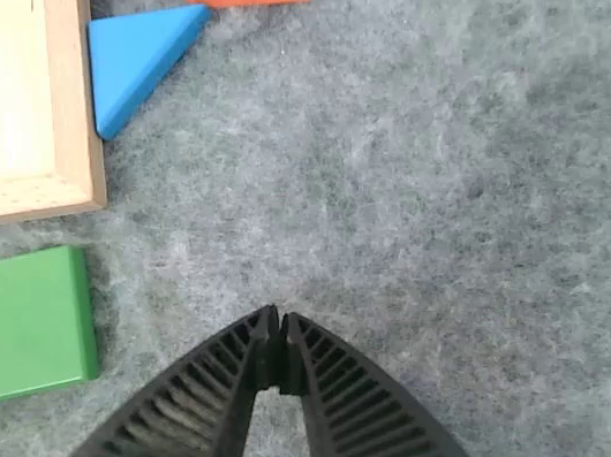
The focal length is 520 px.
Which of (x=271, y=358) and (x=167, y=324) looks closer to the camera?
(x=271, y=358)

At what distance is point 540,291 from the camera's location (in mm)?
139

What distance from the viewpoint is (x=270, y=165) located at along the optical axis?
5.85 inches

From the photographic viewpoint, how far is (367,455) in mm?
85

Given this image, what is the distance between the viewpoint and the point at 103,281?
0.470 ft

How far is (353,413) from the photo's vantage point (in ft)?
0.31

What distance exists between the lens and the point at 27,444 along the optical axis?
0.447ft

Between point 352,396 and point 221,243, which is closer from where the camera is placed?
point 352,396

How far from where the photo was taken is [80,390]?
13.8 cm

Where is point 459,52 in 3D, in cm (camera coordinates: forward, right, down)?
(15.3, 4.5, -5.2)

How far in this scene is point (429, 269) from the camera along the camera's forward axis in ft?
0.46

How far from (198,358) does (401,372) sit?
5.7 centimetres

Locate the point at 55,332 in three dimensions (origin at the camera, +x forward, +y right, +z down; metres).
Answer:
(0.133, -0.063, 0.026)

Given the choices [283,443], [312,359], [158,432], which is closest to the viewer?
[158,432]

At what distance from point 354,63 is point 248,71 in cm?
3.1

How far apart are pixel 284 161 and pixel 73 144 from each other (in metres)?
0.06

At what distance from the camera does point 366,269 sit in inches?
5.56

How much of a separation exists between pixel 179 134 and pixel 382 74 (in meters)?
0.06

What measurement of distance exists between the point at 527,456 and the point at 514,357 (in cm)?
2.5

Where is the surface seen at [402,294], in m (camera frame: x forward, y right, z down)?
(0.140, 0.026, 0.018)

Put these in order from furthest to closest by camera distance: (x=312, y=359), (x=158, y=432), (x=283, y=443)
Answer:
(x=283, y=443), (x=312, y=359), (x=158, y=432)

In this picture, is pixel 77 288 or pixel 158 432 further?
pixel 77 288

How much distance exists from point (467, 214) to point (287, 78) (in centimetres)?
6.5
